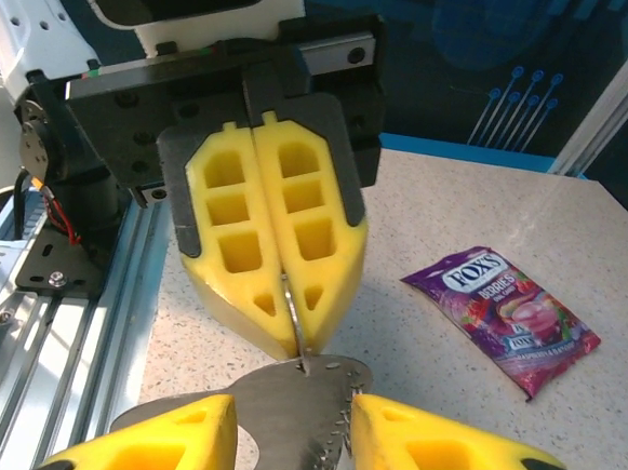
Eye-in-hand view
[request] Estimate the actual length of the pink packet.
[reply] About 0.16 m
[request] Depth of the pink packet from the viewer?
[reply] About 0.40 m
